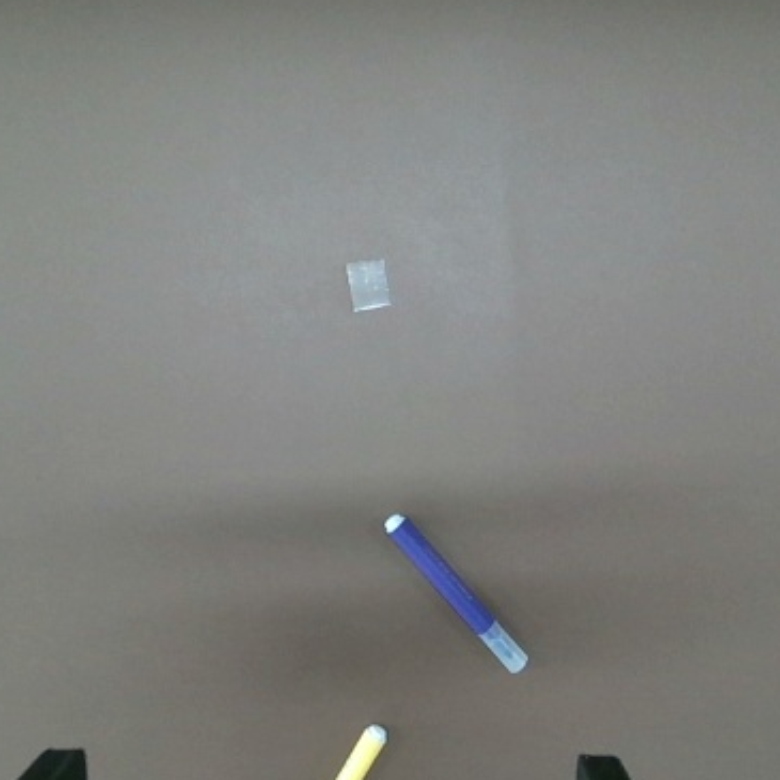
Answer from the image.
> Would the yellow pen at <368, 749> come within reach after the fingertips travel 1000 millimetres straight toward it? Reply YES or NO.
YES
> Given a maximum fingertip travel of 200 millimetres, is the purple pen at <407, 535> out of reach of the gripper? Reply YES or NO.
YES
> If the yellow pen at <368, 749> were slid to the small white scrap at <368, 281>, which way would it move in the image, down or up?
up
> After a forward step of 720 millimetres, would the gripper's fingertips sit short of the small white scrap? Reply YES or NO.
NO
